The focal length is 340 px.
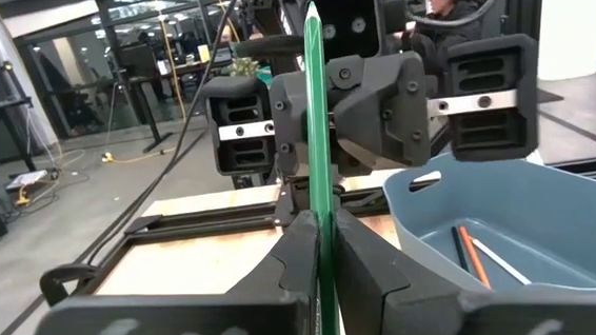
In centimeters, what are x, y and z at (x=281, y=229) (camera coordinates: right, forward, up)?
(-3.1, 64.1, -11.6)

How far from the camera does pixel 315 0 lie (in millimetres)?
205

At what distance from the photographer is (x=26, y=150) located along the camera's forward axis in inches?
166.98

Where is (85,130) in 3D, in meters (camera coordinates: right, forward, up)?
(-3.103, 4.878, 0.547)

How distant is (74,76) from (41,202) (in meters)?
1.93

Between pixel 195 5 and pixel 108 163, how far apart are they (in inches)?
91.80

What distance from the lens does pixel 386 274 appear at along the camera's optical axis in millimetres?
65

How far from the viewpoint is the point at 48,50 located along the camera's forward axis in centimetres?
446.2

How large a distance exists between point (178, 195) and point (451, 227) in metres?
2.86

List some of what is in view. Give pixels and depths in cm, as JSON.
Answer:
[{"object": "green pencil", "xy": [313, 132], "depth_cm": 11.5}]

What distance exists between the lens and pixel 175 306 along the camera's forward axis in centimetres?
3.5

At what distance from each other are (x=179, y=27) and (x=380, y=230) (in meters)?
4.44

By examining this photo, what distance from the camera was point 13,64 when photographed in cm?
437.9

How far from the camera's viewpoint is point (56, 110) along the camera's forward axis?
4758 millimetres

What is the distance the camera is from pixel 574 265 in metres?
0.42

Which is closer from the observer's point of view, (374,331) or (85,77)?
(374,331)

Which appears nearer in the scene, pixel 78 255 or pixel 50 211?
pixel 78 255

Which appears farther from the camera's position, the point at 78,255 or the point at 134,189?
the point at 134,189
